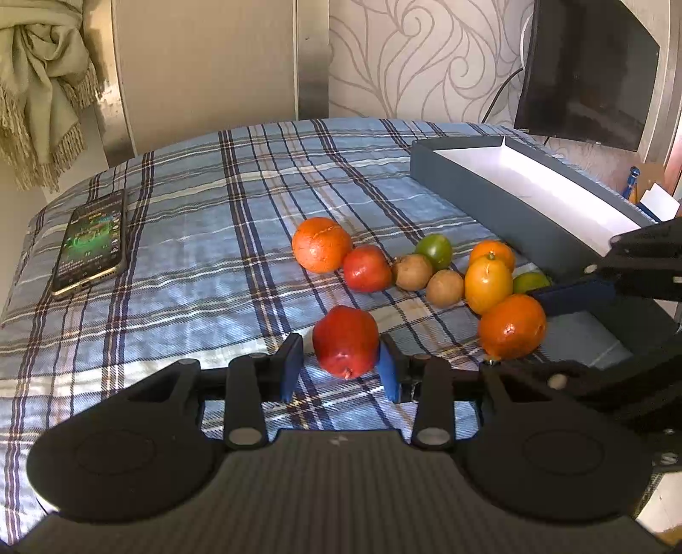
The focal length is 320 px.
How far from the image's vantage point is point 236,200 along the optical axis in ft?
0.940

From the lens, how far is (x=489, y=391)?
0.246 feet

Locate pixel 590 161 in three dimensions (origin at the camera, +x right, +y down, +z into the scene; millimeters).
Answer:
(964, -410, 891)

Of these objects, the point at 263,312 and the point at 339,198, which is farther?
the point at 339,198

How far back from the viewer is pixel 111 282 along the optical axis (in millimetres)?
199

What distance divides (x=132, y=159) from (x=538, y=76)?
79.8cm

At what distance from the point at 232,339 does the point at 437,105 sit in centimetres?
64.3

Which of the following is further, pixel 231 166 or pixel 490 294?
pixel 231 166

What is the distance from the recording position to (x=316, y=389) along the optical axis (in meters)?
0.148

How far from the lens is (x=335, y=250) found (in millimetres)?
198

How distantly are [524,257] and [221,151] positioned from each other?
347mm

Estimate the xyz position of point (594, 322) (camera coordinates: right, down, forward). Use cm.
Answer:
(18.0, 3.9, 17.0)

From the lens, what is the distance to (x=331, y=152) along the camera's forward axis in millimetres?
376

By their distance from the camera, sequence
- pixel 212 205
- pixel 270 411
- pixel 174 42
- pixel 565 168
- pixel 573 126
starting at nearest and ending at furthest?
pixel 270 411 < pixel 212 205 < pixel 565 168 < pixel 174 42 < pixel 573 126

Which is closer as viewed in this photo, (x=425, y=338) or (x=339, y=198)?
(x=425, y=338)

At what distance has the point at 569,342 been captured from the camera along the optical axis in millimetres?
158

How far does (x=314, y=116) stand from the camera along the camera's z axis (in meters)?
0.489

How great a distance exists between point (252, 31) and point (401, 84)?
311 mm

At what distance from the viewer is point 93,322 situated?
6.64 inches

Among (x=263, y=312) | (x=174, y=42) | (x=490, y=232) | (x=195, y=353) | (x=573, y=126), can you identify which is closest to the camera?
(x=195, y=353)

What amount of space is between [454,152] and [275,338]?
0.295 metres

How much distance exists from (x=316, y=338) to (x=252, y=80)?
1.470 feet

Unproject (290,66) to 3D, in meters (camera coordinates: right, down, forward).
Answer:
(-0.078, -0.319, 0.429)
